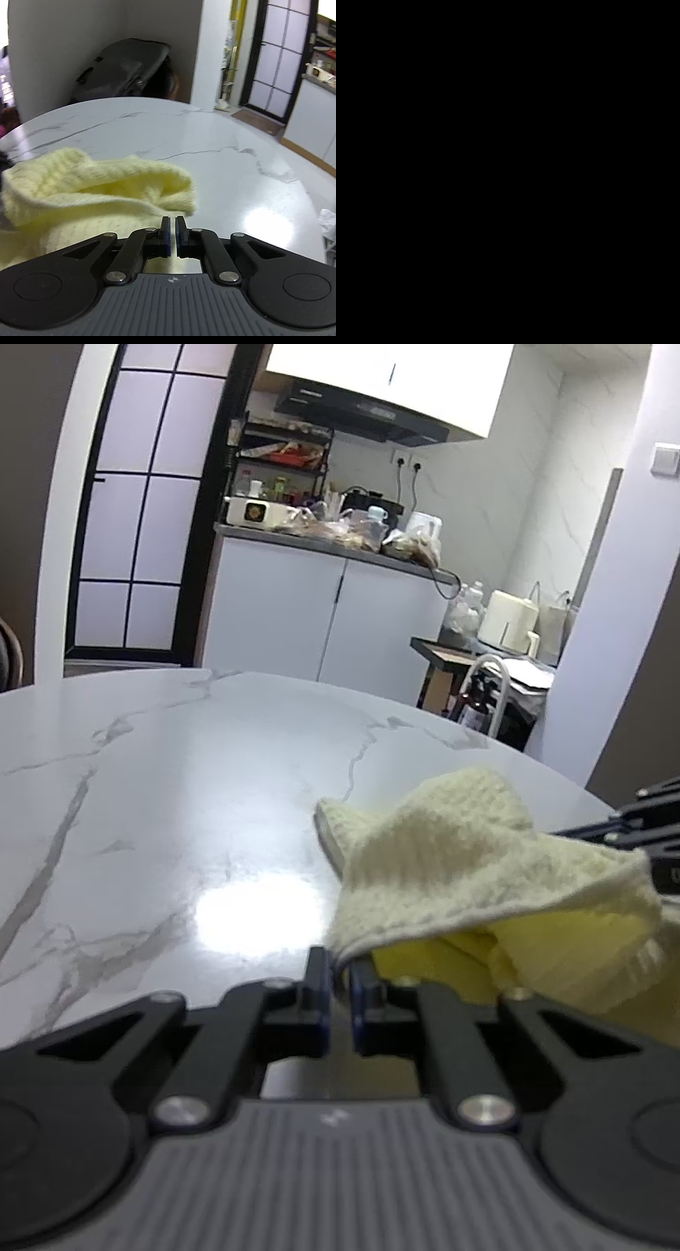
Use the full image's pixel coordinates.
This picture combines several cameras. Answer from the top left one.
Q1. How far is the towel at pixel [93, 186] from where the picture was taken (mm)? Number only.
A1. 142

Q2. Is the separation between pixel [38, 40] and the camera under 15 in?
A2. no

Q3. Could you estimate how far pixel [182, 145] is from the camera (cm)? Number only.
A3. 29.1

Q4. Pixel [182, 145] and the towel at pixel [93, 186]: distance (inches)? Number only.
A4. 6.9

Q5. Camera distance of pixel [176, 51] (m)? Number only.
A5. 0.730

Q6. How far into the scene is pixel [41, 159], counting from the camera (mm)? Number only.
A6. 139

